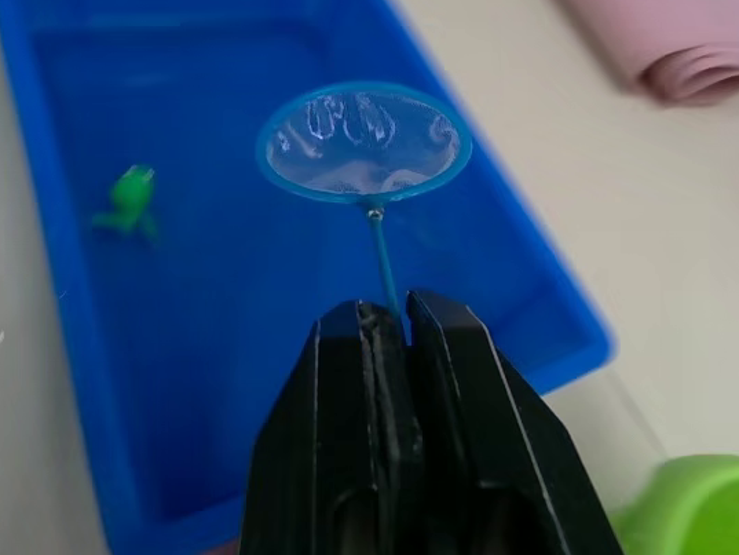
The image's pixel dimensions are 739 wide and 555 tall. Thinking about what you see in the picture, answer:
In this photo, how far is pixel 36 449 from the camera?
0.731ft

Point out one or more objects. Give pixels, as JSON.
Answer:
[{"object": "net", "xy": [362, 141]}]

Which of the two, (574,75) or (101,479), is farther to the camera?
(574,75)

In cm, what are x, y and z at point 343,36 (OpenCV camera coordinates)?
(-1.7, -15.2, 33.5)

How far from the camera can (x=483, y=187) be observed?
0.259 m

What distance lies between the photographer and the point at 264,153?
194 millimetres

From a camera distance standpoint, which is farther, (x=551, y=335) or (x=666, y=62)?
(x=666, y=62)

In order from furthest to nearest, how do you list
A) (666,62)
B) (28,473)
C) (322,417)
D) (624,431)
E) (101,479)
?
1. (666,62)
2. (624,431)
3. (28,473)
4. (101,479)
5. (322,417)

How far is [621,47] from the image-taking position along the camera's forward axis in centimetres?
46.7

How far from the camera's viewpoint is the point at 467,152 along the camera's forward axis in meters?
0.189

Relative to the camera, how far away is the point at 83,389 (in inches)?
6.35

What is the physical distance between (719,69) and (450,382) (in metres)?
0.556

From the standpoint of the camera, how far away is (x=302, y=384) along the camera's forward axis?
0.067 m

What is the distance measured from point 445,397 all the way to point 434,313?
0.016m

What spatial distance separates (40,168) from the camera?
0.192 m

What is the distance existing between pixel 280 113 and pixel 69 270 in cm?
9.2

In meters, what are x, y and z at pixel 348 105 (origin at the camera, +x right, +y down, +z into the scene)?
(-0.008, -0.065, 0.201)

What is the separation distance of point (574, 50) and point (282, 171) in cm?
41.4
